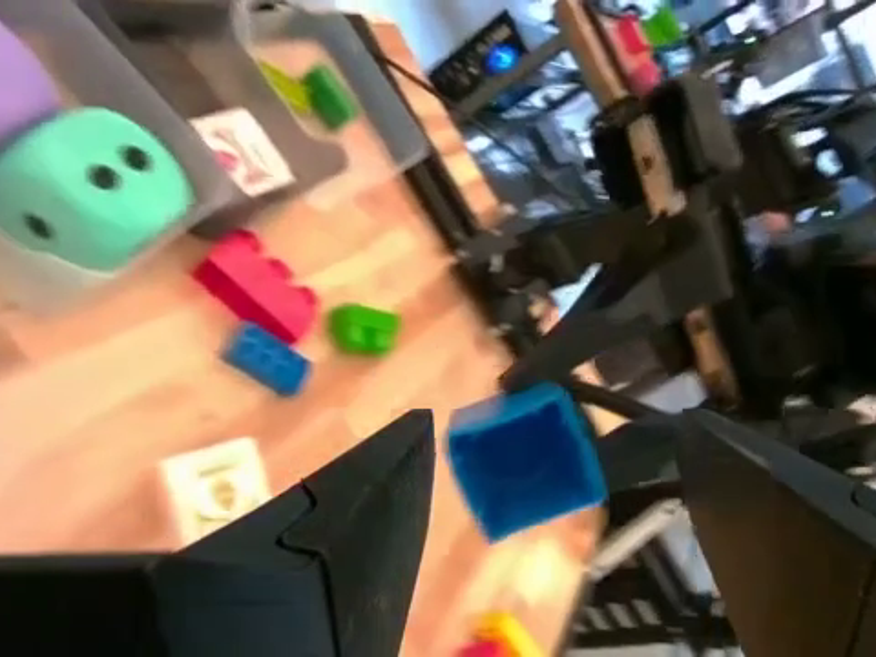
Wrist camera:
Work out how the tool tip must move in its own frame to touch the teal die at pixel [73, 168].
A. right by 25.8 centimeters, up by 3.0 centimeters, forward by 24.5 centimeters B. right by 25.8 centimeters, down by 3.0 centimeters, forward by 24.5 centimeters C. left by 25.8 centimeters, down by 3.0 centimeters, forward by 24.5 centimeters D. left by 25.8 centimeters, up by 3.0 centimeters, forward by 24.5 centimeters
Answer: D
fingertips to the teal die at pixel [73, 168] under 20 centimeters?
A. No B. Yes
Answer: A
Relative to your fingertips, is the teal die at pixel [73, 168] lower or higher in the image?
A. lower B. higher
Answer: B
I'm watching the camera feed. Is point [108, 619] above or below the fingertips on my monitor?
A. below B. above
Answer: A
